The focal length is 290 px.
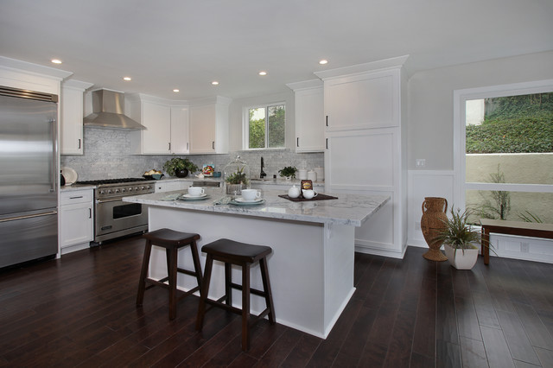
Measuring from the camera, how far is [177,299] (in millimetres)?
2234

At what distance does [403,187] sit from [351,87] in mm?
1472

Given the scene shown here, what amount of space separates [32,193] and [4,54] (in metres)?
1.53

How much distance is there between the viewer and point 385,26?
2.62m

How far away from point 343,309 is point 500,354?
1.01 m

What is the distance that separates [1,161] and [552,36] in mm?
5833

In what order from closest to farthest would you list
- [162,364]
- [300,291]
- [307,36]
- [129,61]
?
[162,364] < [300,291] < [307,36] < [129,61]

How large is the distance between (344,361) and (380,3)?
8.33 ft

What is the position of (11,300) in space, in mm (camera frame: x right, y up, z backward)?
(-2321, -1018, -2555)

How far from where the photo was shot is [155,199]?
2.33m

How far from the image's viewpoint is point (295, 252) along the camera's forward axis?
2062 mm

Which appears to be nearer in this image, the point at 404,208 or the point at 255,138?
the point at 404,208

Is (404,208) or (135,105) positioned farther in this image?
(135,105)

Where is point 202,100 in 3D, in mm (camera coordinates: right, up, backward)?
(-1391, 1570, -5488)

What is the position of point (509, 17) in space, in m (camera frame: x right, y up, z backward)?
(2.01, 1.44, -2.52)

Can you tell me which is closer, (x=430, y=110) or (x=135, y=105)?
(x=430, y=110)

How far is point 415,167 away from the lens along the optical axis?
4062 millimetres

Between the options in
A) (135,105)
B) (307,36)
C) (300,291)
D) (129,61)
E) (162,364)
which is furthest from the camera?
(135,105)

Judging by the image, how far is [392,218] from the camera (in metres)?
3.64

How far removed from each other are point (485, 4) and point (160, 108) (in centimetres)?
490

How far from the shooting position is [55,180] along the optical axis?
359 cm

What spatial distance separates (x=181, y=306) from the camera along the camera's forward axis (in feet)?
8.01

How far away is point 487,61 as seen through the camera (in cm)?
358
